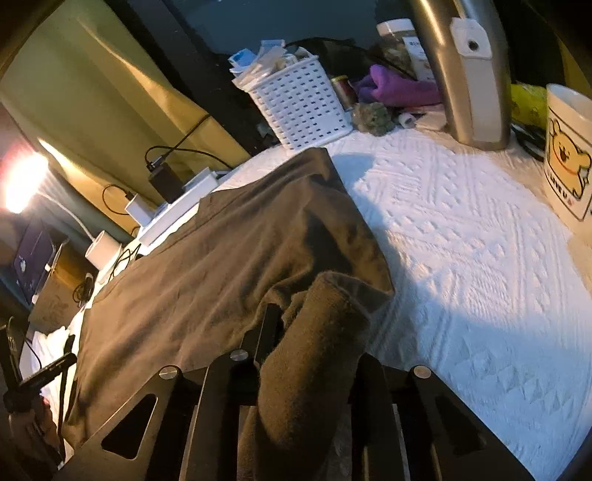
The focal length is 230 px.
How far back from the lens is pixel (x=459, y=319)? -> 86 mm
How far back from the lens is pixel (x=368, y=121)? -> 221 mm
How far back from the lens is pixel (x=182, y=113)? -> 277 mm
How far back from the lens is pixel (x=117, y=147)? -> 295 mm
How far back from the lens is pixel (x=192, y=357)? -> 144 mm
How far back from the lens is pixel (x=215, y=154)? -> 356 mm
